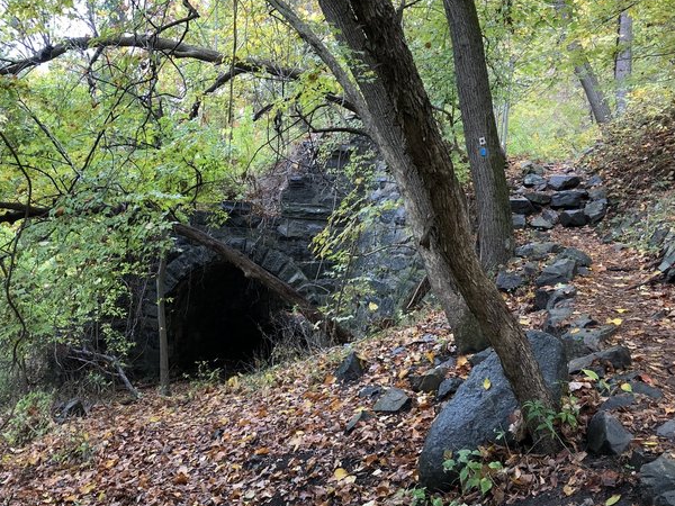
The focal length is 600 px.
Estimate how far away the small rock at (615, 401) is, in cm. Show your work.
Opposite edges: (599, 406), (635, 397)
Physical size ≈ 25.9 cm
Size in the image = √((635 − 599)² + (406 − 397)²) = 37 px
Depth = focal length × physical size ÷ size in the image = 600 × 25.9 ÷ 37 = 420.0 cm
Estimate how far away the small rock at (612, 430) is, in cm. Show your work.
Opposite edges: (586, 436), (633, 436)
Physical size ≈ 29.7 cm
Size in the image = 633 − 586 = 47 px
Depth = focal length × physical size ÷ size in the image = 600 × 29.7 ÷ 47 = 379.1 cm
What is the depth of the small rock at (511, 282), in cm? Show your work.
Opposite edges: (495, 280), (524, 280)
Physical size ≈ 34.9 cm
Size in the image = 524 − 495 = 29 px
Depth = focal length × physical size ÷ size in the image = 600 × 34.9 ÷ 29 = 722.1 cm
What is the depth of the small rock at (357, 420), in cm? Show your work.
Opposite edges: (344, 432), (371, 412)
Physical size ≈ 33.4 cm
Size in the image = √((371 − 344)² + (432 − 412)²) = 34 px
Depth = focal length × physical size ÷ size in the image = 600 × 33.4 ÷ 34 = 589.4 cm
